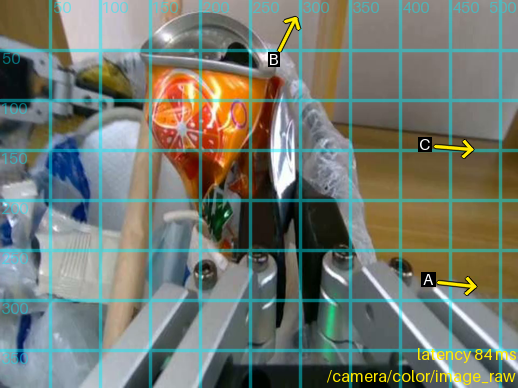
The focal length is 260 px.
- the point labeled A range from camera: 53.2 centimetres.
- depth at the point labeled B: 83.5 centimetres.
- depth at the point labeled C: 74.1 centimetres.
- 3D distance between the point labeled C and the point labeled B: 59.6 centimetres.
